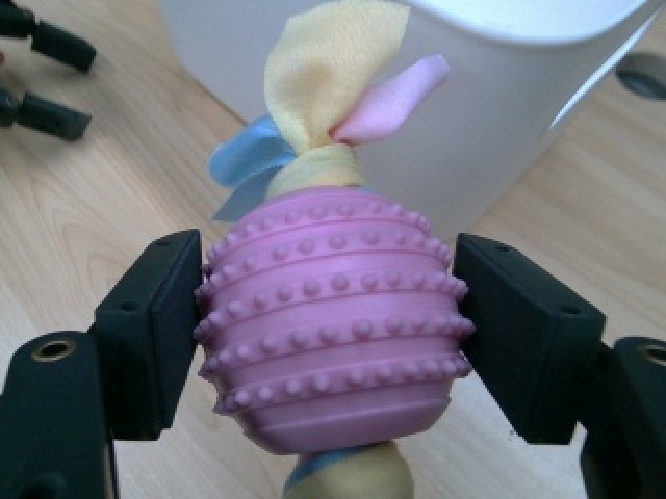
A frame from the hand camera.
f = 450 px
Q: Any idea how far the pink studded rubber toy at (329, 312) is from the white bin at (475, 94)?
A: 11.1 cm
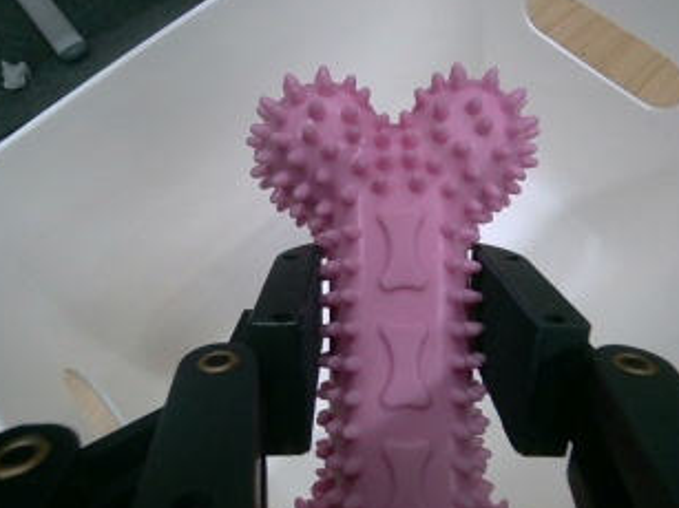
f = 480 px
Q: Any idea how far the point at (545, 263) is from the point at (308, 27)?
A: 18.4 cm
